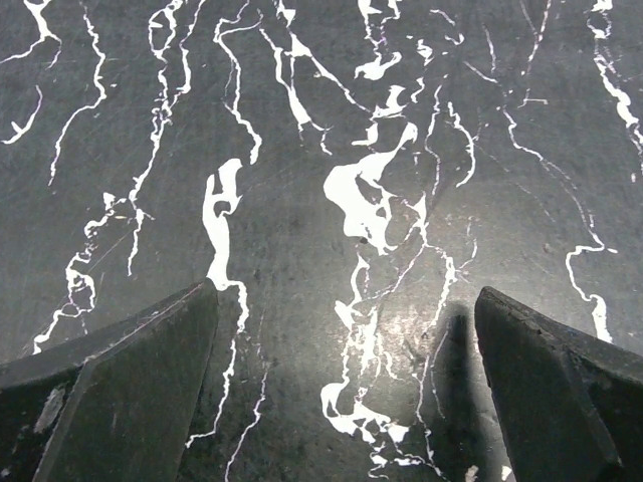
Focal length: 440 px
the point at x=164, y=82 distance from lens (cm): 18.6
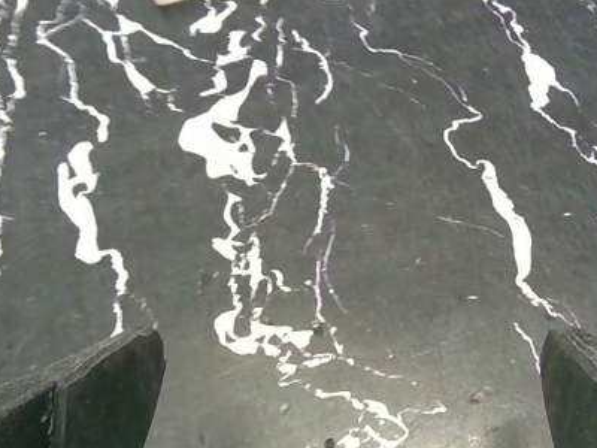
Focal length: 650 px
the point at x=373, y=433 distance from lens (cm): 18.6
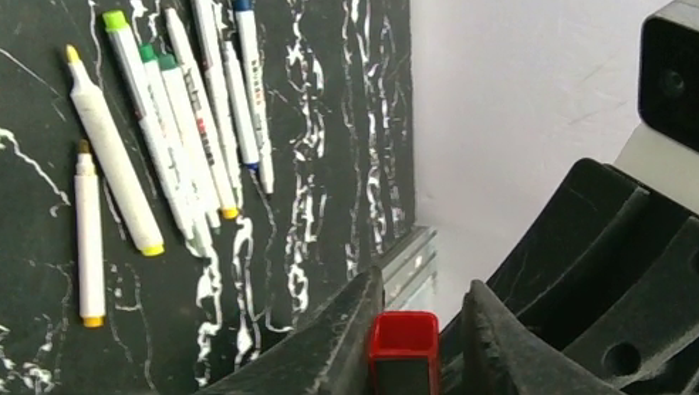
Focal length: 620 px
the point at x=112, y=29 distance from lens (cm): 30.7
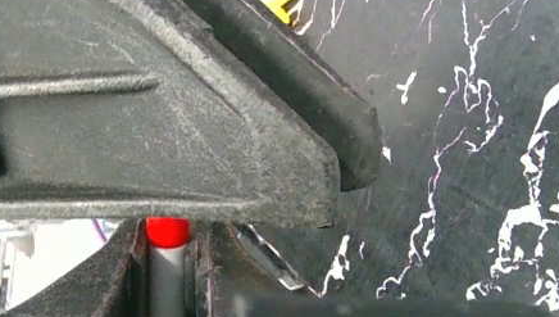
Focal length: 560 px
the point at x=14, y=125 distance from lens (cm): 10.2
